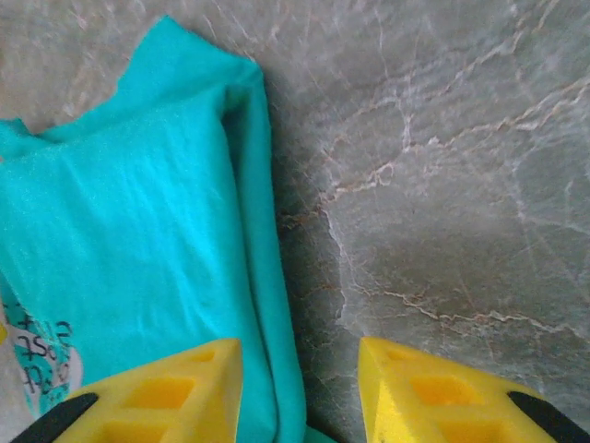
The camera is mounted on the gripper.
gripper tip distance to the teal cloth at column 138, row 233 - 8.2 centimeters
